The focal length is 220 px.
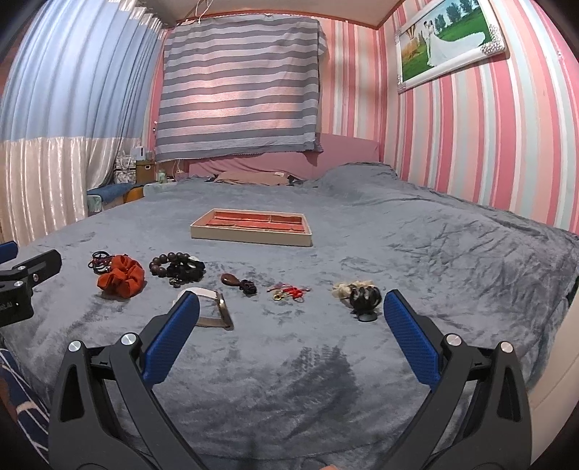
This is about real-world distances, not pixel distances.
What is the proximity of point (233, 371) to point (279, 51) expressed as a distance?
100.14 inches

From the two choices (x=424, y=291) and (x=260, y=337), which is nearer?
(x=260, y=337)

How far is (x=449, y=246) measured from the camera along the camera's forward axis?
1.553 ft

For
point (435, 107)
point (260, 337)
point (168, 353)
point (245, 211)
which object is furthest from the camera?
point (435, 107)

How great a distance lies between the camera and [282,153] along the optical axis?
2.129m

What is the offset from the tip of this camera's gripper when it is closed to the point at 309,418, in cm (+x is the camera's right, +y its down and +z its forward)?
(1.7, 13.9, 2.3)

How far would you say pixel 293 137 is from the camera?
2.079m

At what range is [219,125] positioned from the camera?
6.546 ft

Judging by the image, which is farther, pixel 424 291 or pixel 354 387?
pixel 424 291

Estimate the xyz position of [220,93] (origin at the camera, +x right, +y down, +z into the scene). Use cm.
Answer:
(-70.4, -139.4, 189.2)

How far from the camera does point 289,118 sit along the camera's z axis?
2018 mm

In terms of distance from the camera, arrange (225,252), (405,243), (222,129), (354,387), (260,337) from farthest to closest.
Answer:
(222,129) > (405,243) > (225,252) > (260,337) > (354,387)

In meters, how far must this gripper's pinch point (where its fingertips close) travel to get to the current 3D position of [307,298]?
0.245

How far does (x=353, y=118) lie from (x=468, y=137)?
4.787 feet

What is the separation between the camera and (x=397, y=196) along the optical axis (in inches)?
34.41

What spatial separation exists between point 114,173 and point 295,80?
211.3 centimetres

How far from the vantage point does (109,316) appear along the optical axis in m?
0.227

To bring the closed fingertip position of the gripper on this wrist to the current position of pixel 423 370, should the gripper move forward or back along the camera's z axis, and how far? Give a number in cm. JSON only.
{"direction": "back", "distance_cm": 6.8}

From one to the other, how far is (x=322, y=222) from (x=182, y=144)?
190.8 cm

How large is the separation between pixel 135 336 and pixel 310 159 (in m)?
2.235

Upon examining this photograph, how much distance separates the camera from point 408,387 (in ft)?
0.568

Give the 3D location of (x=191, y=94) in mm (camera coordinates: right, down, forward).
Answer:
(-1028, -1416, 1869)

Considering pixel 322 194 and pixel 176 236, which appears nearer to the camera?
pixel 176 236

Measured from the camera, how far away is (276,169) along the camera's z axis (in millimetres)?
2153

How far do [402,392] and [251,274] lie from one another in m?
0.331

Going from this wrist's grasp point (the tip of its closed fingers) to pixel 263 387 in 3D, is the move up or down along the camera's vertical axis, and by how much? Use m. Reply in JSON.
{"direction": "down", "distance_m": 0.122}

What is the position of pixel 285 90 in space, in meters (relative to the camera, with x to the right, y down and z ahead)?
(-0.037, -1.391, 1.923)
